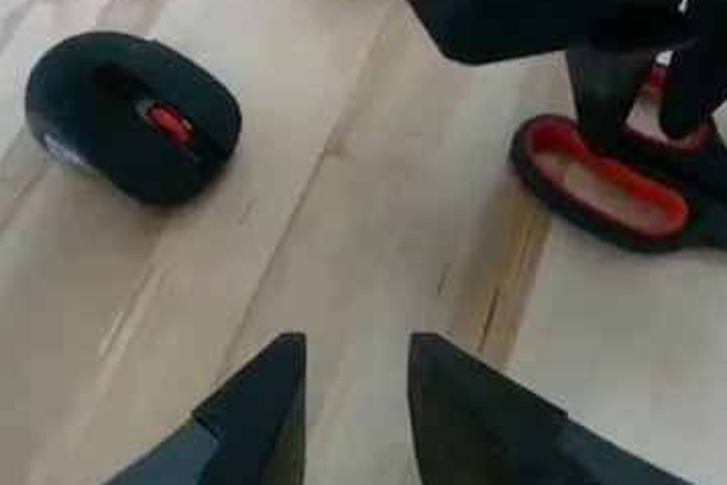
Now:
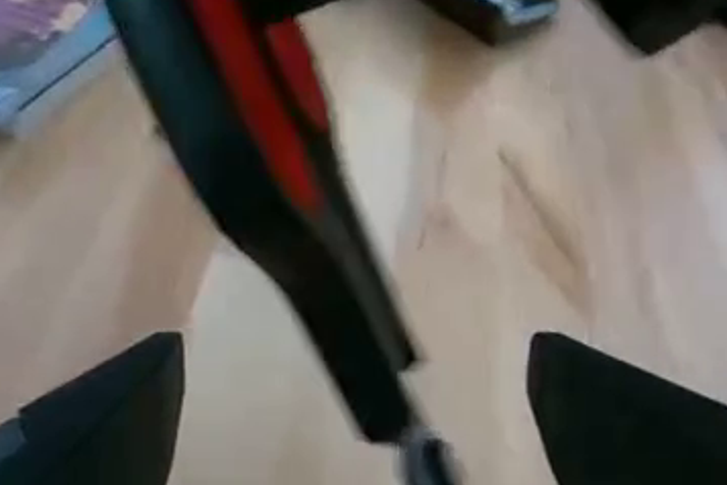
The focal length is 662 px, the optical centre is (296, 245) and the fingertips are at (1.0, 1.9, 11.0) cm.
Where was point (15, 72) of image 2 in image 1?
out of view
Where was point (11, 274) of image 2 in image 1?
[414, 78]
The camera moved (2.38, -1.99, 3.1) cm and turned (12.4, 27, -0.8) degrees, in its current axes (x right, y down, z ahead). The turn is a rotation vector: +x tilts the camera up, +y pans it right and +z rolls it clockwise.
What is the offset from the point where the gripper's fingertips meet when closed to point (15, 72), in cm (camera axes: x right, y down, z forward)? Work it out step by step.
Match in image 1: out of view, so can't triangulate
Depth by eye ~ 27.8 cm
Right of the camera = (x - centre x) * depth / focal length = (15 - 296) * 27.8 / 662 = -11.8 cm
Down from the camera = (y - centre y) * depth / focal length = (72 - 245) * 27.8 / 662 = -7.3 cm
Offset = (right, down, depth) - fingertips = (-11.8, -7.3, 27.8) - (1.0, 1.9, 11.0) = (-12.8, -9.2, 16.8) cm
If I closed now, would that point be between the fingertips? no
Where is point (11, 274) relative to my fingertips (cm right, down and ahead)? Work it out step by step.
Match in image 1: (414, 78)
Lens distortion: small
Without the rotation = (414, 78) rotated by (-12.4, -27, 0.8) degrees = (96, 224)
Shift in x = 96 - 11 = 85 px
Pixels from centre = 96 - 296 = -200 px
Depth = (focal length * move right - pixels from centre * move ahead) / shift = (662 * 2.38 - (-200) * 3.1) / 85 = (1575.56 - (-620)) / 85 = 2195.56 / 85 = 25.8 cm
Right of the camera ~ -11.3 cm
Down from the camera ~ 1.1 cm
Offset = (right, down, depth) - fingertips = (-11.3, 1.1, 25.8) - (1.0, 1.9, 11.0) = (-12.3, -0.8, 14.8) cm
If I closed now, would that point be between the fingertips? no
